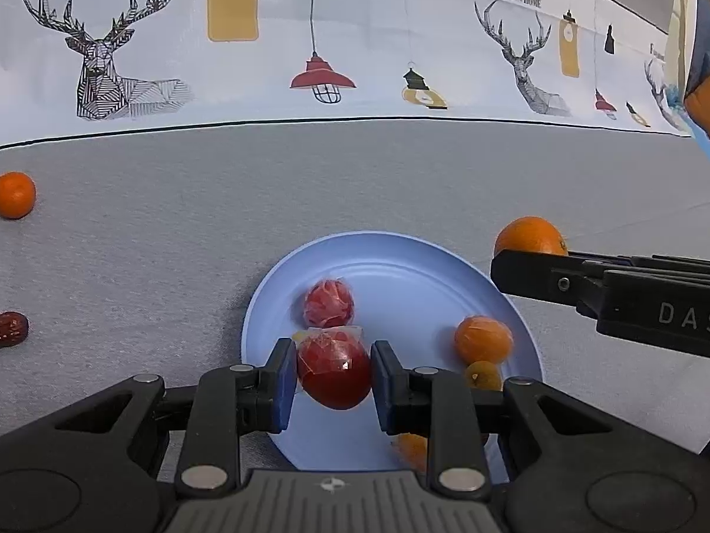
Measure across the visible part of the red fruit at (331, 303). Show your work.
Real size ≈ 3.1 cm
Edge pixels: (304, 303), (353, 303)
Size in pixels = 353 − 304 = 49 px
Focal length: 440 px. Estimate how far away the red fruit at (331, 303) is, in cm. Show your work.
Distance = focal length × real size ÷ size in pixels = 440 × 3.1 ÷ 49 = 27.8 cm
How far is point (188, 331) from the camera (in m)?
0.26
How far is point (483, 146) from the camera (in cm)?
49.9
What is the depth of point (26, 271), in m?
0.25
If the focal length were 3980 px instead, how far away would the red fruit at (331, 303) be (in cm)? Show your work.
Distance = focal length × real size ÷ size in pixels = 3980 × 3.1 ÷ 49 = 251.8 cm
